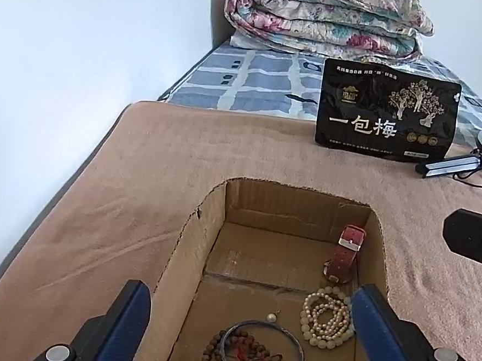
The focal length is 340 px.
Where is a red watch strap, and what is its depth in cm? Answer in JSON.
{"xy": [339, 269], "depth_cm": 29.3}
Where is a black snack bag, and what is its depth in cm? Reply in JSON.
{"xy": [376, 109], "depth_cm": 50.2}
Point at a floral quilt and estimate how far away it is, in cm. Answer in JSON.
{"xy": [330, 13], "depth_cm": 101.6}
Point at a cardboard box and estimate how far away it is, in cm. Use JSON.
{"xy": [251, 252], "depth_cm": 35.3}
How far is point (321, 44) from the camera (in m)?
1.078
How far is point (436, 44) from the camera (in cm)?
138.6
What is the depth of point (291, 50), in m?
1.097
